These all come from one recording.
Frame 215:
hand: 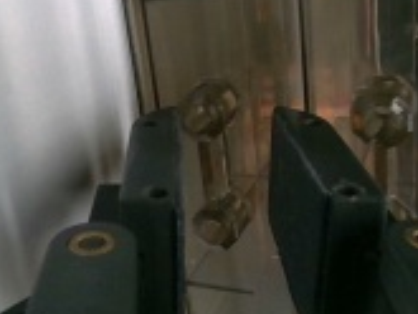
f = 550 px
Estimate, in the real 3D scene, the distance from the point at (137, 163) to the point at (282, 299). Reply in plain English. They're about 2.2 in apart.
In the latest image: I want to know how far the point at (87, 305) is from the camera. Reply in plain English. Roughly 2.2 in from the viewpoint.
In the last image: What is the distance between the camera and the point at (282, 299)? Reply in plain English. 4.8 in from the camera.
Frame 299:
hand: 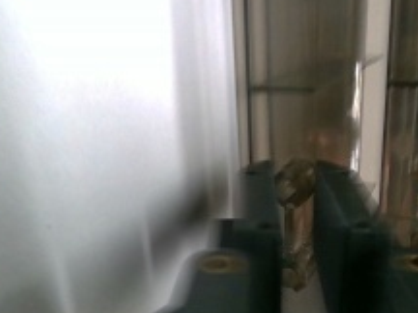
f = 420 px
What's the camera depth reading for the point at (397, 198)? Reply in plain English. About 4.3 in.
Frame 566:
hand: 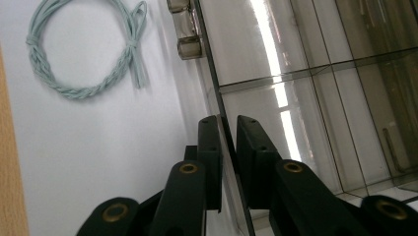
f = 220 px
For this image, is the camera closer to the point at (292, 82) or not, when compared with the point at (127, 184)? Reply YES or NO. NO
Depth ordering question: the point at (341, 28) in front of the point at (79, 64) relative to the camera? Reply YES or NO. NO
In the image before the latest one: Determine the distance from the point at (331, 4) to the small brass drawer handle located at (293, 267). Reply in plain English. Straight line: 2.3 in.
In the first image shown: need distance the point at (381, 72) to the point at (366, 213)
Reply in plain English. Close to 1.6 in.
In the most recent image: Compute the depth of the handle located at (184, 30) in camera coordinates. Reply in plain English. Roughly 4.1 in from the viewpoint.
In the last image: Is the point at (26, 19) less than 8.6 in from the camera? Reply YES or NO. YES
